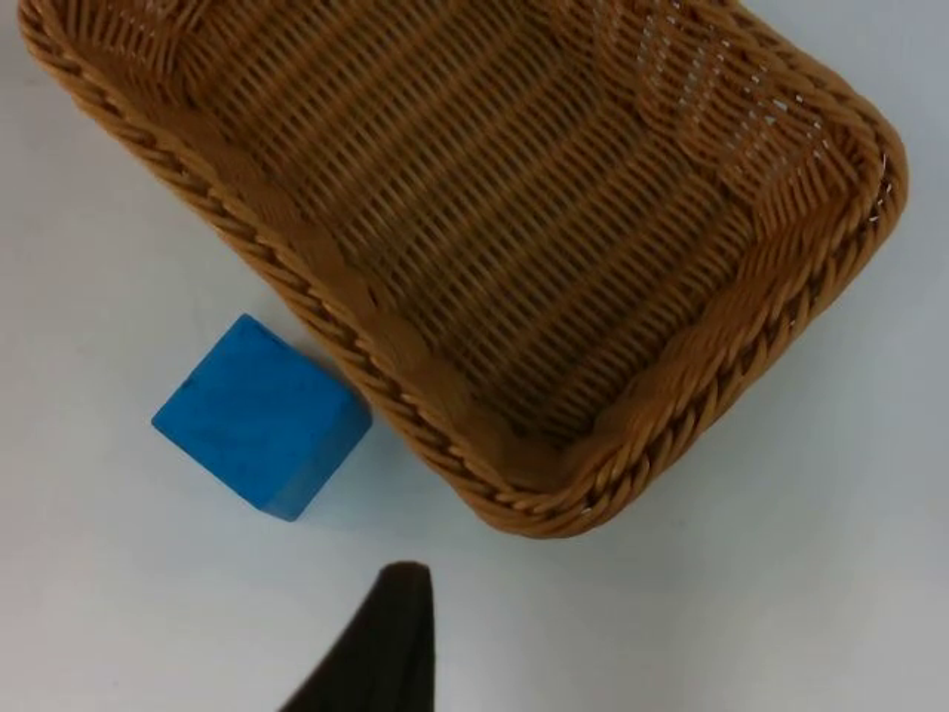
Question: Of the left or right border of the picture, which does the blue cube seen at x=258, y=414 sit nearer to? Return JSON.
Answer: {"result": "left"}

Question: If the image were cropped to keep only x < width / 2, would the blue cube seen at x=258, y=414 be cut out? Return JSON.
Answer: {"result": "no"}

